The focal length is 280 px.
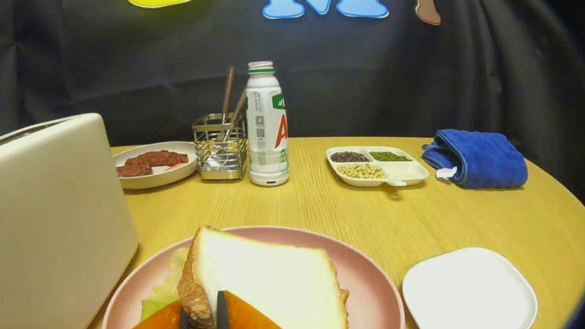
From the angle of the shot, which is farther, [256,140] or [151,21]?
[151,21]

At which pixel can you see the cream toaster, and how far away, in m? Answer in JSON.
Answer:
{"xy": [9, 239], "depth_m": 0.081}

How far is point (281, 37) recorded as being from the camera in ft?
2.140

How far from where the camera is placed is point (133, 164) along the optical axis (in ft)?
1.520

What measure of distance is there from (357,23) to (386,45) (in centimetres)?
10.4

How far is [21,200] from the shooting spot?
9.6 centimetres

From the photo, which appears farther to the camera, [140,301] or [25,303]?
[140,301]

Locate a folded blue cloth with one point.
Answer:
(476, 159)

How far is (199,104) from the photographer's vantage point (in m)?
0.687

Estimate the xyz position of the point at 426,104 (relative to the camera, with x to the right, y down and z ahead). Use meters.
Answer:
(0.419, -0.207, 0.741)

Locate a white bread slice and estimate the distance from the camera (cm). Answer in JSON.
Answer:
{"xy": [276, 282], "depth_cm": 15.8}

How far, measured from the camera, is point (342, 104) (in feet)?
2.356

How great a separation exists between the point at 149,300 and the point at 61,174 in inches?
5.05

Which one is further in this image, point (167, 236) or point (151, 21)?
point (151, 21)

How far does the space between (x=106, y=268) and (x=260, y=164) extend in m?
0.277

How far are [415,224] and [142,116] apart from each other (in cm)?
70.8

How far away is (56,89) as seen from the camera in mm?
579

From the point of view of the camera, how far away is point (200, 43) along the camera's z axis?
63.4 centimetres

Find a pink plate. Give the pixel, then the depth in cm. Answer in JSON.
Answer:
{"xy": [379, 293], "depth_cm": 19.1}

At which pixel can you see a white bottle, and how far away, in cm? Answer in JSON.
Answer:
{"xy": [267, 128], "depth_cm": 38.9}

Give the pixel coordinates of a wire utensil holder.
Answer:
(222, 146)

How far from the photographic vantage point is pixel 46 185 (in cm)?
11.8

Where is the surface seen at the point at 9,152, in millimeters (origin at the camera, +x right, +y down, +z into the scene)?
(-148, -12, 89)
